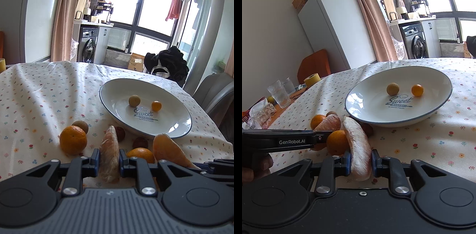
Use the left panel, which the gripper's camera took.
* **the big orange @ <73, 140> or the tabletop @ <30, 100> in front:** The big orange
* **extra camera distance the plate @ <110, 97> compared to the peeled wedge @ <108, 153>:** 15.7 cm
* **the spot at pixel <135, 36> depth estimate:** 238.8 cm
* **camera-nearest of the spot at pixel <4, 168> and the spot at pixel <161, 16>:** The spot at pixel <4, 168>
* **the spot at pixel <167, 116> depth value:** 29.6 cm
